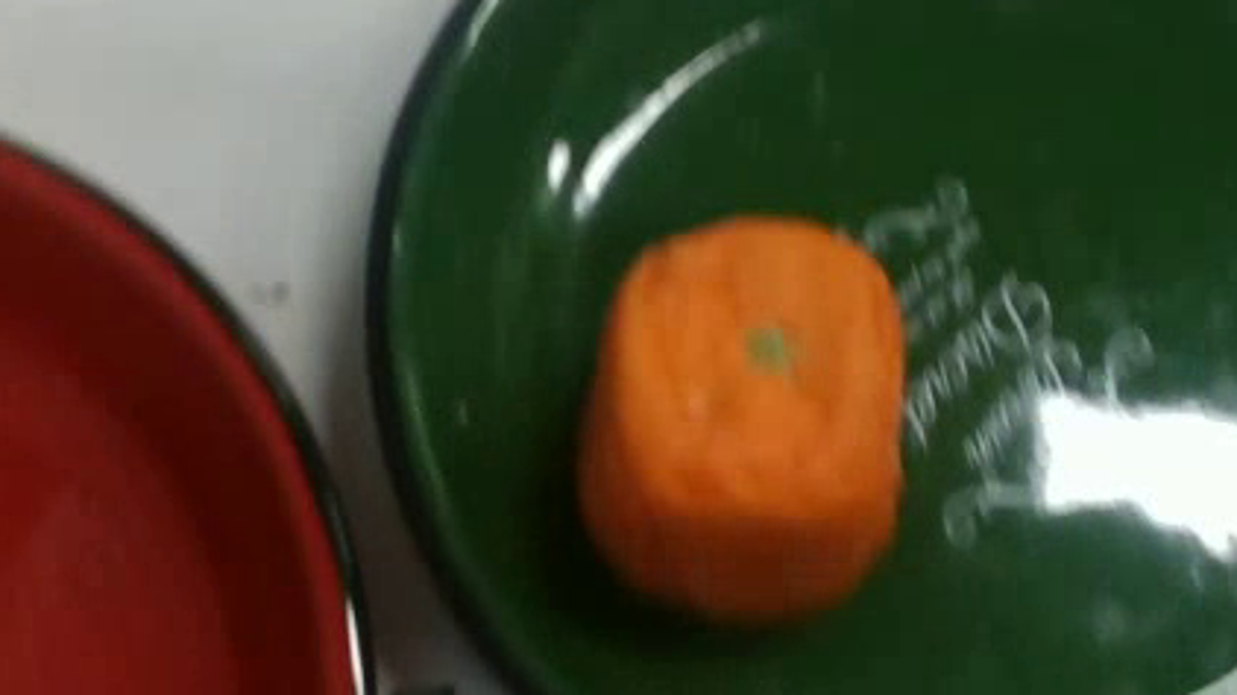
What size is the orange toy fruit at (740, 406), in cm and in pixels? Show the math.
True size ≈ 6.9 cm
Endpoints: (740, 218), (740, 620)
Apparent size = 620 - 218 = 402 px
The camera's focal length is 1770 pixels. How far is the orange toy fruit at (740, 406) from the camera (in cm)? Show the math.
Depth = focal length * true size / apparent size = 1770 * 6.9 / 402 = 30.4 cm
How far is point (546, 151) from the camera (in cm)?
33.8
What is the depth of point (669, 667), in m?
0.31
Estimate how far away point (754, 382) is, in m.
0.29
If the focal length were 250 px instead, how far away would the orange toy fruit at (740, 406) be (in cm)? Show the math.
Depth = focal length * true size / apparent size = 250 * 6.9 / 402 = 4.3 cm
